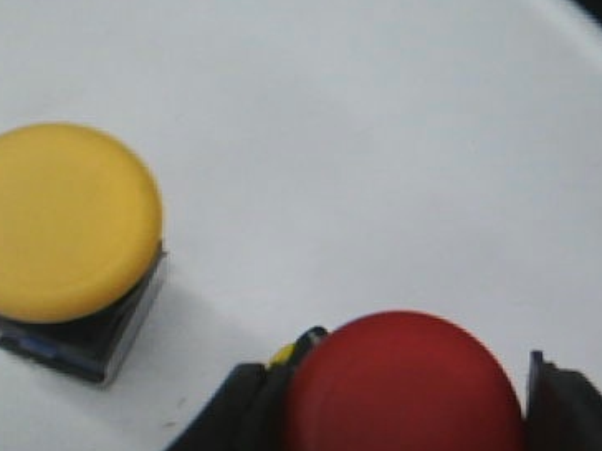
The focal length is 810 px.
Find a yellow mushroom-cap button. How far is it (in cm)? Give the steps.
Pixel: (50, 223)
Edges: (51, 123), (51, 322)
Apparent size = 322 − 123 = 199 px
Real size ≈ 3.8 cm
Depth = focal length × real size ÷ apparent size = 810 × 3.8 ÷ 199 = 15.5 cm
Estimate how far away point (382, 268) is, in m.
0.244
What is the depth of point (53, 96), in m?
0.234
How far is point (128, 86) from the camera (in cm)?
24.1
